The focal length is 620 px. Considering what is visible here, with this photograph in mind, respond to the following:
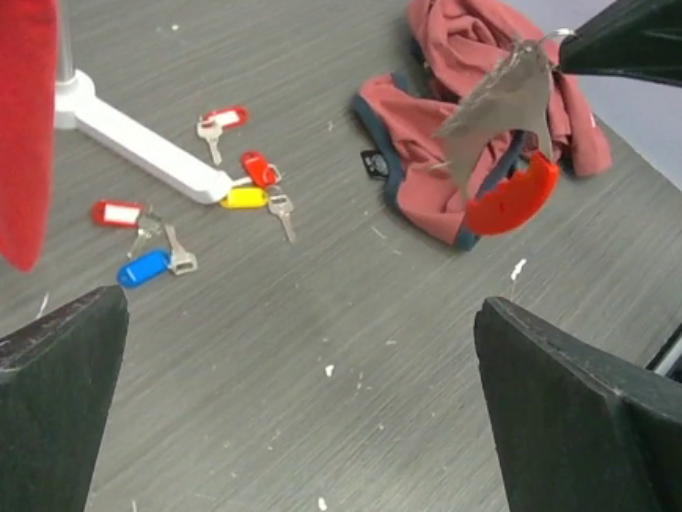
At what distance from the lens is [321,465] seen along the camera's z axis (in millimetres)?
487

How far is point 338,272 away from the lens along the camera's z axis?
1.885 feet

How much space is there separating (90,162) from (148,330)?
176mm

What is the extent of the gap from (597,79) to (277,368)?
0.603 m

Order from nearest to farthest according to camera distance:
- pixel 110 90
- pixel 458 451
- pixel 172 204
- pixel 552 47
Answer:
pixel 552 47, pixel 458 451, pixel 172 204, pixel 110 90

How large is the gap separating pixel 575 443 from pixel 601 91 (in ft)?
2.760

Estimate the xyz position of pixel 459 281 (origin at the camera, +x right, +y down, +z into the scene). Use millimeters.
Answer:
(115, 25, 608)

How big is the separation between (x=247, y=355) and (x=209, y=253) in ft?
0.328

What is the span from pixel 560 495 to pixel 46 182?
0.311 meters

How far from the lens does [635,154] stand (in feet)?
2.547

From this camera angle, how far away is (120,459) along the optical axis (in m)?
0.447

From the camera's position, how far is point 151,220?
21.43 inches

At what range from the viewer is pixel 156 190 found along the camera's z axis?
56.2cm

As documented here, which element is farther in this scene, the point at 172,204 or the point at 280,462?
the point at 172,204

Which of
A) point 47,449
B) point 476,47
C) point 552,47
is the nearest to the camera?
point 47,449

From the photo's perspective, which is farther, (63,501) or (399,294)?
(399,294)

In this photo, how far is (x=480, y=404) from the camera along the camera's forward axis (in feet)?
1.808

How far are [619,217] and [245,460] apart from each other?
501 mm

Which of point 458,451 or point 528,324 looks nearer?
point 528,324

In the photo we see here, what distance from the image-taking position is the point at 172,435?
0.465 m

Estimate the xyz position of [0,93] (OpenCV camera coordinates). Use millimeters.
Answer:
(-153, -73, 265)

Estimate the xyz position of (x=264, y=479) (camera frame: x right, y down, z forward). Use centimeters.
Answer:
(-5.8, 16.9, 47.0)

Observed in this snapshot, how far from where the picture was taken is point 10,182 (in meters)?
0.318
